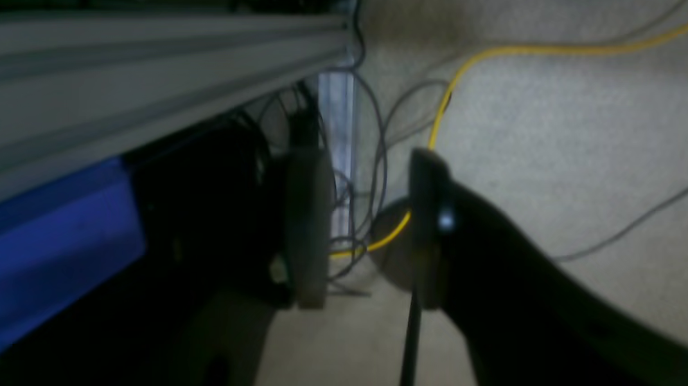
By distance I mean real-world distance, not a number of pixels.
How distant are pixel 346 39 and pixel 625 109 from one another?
0.405 m

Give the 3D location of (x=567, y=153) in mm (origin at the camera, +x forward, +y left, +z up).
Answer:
(555, -340, 60)

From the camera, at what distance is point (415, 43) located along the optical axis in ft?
1.797

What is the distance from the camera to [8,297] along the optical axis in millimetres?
126

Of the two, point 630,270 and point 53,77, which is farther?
point 630,270

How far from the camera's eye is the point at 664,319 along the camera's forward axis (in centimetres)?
62.4

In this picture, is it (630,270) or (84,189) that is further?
(630,270)

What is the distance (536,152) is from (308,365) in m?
0.664

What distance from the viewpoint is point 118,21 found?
169 mm

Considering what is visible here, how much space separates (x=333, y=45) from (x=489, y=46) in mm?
237

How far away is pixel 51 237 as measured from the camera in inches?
5.35

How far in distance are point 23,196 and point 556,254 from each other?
2.238 feet

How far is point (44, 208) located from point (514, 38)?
55.5cm

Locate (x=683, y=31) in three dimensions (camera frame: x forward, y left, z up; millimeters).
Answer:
(462, -442, 211)

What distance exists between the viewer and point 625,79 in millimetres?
499

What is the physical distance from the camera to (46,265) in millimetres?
136

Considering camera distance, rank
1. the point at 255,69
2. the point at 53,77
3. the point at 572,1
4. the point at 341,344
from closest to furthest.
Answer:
1. the point at 53,77
2. the point at 255,69
3. the point at 572,1
4. the point at 341,344

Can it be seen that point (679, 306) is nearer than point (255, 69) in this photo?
No

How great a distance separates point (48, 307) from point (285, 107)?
499 millimetres

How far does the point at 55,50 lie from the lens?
145 mm

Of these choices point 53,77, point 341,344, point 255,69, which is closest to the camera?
point 53,77

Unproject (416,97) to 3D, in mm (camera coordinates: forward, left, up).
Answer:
(578, -112, 147)

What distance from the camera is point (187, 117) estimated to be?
8.51 inches
